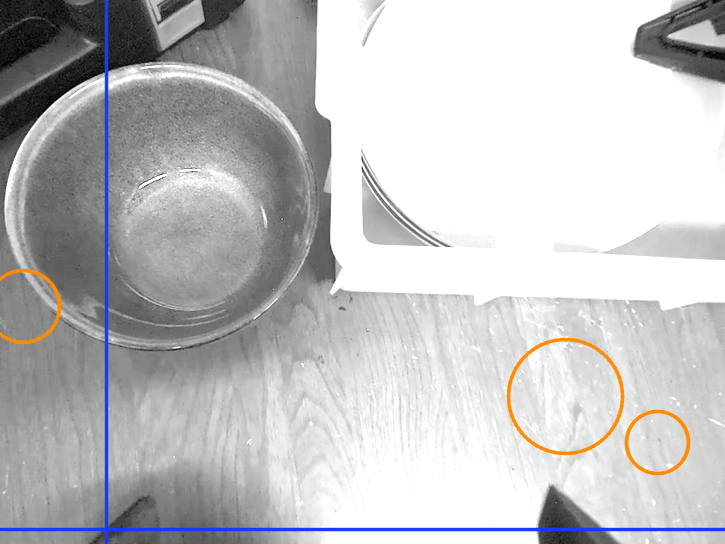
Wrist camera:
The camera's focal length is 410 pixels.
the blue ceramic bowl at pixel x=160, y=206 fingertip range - 221mm
